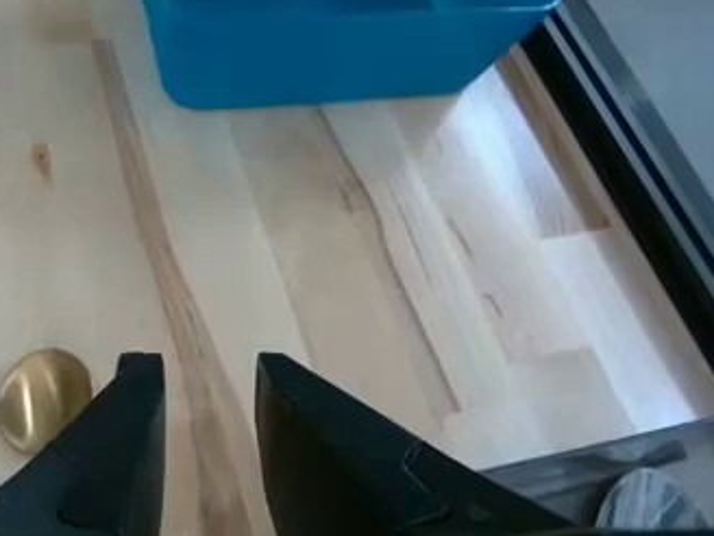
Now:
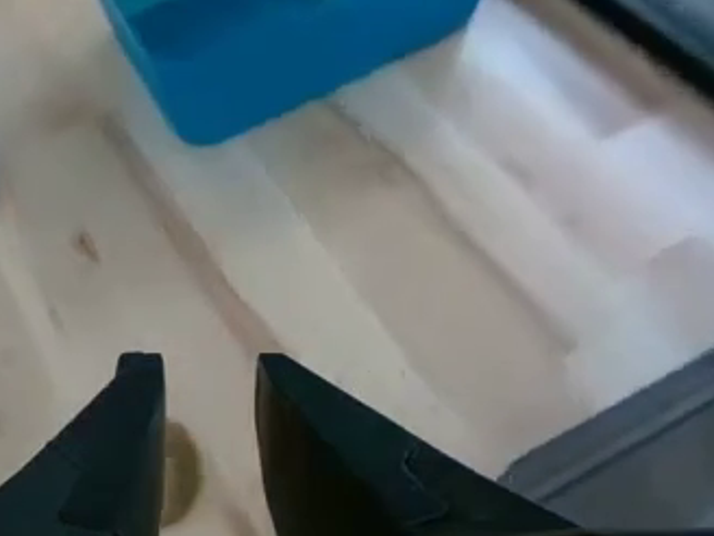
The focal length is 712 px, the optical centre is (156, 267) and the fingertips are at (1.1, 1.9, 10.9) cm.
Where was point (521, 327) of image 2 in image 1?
[419, 378]
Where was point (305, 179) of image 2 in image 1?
[272, 176]
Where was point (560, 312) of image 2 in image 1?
[456, 375]
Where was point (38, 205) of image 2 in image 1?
[6, 104]
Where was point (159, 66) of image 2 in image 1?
[175, 14]
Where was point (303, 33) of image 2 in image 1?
[316, 39]
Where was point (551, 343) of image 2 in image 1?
[442, 400]
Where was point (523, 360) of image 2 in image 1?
[411, 407]
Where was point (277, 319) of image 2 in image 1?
[204, 298]
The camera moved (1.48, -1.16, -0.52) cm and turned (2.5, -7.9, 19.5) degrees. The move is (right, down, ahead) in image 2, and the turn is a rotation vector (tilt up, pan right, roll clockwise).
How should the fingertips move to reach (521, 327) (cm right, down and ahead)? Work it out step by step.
In image 1: (419, 378)
Lens distortion: small
Corrected for the turn = (419, 378) rotated by (-2.5, 7.9, -19.5) degrees = (567, 299)
Shift in x = 567 - 521 = 46 px
Pixels from centre = 567 - 156 = 411 px
Depth = (focal length * move right - pixels from centre * move ahead) / shift = (712 * 1.48 - 411 * (-0.52)) / 46 = (1053.76 - (-213.72)) / 46 = 1267.48 / 46 = 27.6 cm
Right of the camera: about 14.3 cm
Down from the camera: about 2.4 cm
From the fingertips = (right, down, depth) - fingertips = (14.3, 2.4, 27.6) - (1.1, 1.9, 10.9) = (13.2, 0.5, 16.7) cm
Would closing now pinch that exact spot? no
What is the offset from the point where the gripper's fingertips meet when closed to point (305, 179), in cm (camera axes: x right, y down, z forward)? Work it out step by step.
In image 1: (272, 176)
Lens distortion: small
Corrected for the turn = (272, 176) rotated by (-2.5, 7.9, -19.5) degrees = (340, 154)
Shift in x = 340 - 305 = 35 px
Pixels from centre = 340 - 156 = 184 px
Depth = (focal length * move right - pixels from centre * move ahead) / shift = (712 * 1.48 - 184 * (-0.52)) / 35 = (1053.76 - (-95.68)) / 35 = 1149.44 / 35 = 32.8 cm
Right of the camera = (x - centre x) * depth / focal length = (305 - 156) * 32.8 / 712 = 6.9 cm
Down from the camera = (y - centre y) * depth / focal length = (179 - 267) * 32.8 / 712 = -4.1 cm
From the fingertips = (right, down, depth) - fingertips = (6.9, -4.1, 32.8) - (1.1, 1.9, 10.9) = (5.8, -6.0, 21.9) cm
Would closing now pinch that exact spot? no
